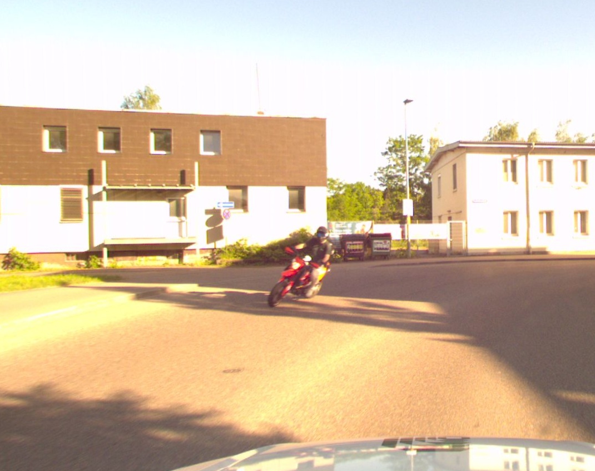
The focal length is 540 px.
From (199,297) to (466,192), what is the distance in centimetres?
2068

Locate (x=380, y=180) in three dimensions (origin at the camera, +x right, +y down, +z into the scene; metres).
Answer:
(10.48, -6.71, 65.66)

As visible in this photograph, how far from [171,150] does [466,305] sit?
70.0ft

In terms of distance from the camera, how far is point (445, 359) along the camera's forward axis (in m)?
6.23

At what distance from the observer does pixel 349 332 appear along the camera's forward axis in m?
8.33

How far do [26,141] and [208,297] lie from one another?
1926cm

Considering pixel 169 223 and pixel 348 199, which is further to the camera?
pixel 348 199

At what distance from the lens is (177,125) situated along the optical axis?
29.0 m

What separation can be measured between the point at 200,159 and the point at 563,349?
24361mm

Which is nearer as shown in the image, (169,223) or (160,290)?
(160,290)

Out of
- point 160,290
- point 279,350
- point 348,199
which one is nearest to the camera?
point 279,350

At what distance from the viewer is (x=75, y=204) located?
2890 centimetres

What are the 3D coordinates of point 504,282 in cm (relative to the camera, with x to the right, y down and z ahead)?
(638, 144, 1567)

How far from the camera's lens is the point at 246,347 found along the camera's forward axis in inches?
300

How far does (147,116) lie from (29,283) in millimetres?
13783

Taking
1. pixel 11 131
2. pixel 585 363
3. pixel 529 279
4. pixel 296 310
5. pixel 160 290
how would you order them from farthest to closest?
pixel 11 131 > pixel 529 279 > pixel 160 290 > pixel 296 310 > pixel 585 363

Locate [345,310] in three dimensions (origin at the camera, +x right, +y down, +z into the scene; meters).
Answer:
(1.02, 1.47, 10.78)

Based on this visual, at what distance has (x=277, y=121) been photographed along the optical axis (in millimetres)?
29154

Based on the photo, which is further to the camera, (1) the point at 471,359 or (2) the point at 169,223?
(2) the point at 169,223

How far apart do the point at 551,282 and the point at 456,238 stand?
678 inches

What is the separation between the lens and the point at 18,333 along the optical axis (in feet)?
29.9

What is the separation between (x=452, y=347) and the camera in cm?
708

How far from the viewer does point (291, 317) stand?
1008 centimetres
